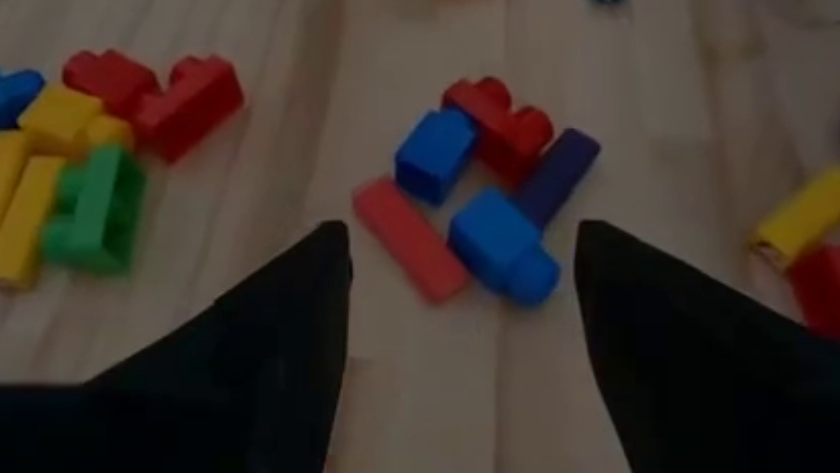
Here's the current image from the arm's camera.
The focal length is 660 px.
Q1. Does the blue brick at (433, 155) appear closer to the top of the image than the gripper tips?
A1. Yes.

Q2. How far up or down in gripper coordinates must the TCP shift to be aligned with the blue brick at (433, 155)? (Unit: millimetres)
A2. The TCP, moving up or down in the gripper frame to center on the blue brick at (433, 155), needs to go 76 millimetres down.

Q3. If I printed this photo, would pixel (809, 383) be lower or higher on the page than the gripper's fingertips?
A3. Pixel (809, 383) is lower in the photo.

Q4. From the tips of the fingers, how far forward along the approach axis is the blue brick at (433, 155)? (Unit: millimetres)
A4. About 246 millimetres.

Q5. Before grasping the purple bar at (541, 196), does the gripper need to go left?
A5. No.

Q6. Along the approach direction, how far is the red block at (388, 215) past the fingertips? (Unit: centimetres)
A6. I'd say 23.3 centimetres.

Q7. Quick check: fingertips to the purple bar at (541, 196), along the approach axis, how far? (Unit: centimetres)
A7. About 24.3 centimetres, forward only.

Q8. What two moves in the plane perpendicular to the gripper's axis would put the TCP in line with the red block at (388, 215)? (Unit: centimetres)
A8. To center the red block at (388, 215) on the tool axis, the gripper moves 2.4 centimetres left and 10.6 centimetres down.

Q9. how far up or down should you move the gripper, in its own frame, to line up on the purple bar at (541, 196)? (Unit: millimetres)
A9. The up/down move of the end effector in its own frame that lines it up with the purple bar at (541, 196) is 100 millimetres down.

